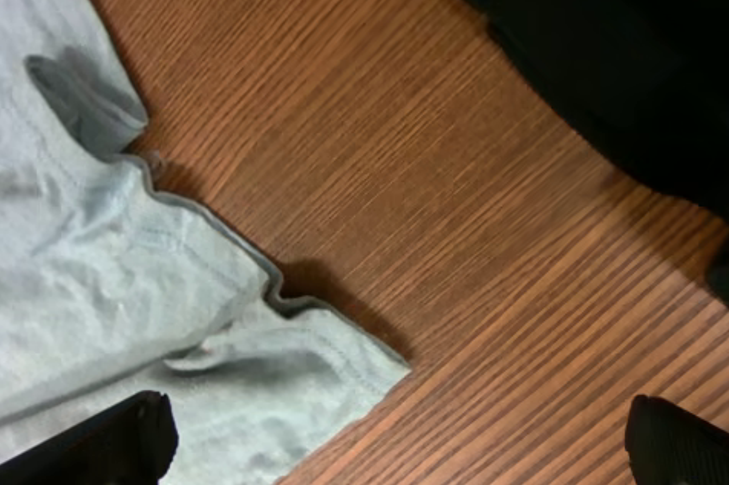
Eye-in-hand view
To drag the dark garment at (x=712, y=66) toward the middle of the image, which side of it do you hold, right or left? left
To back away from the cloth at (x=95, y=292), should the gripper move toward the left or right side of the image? right
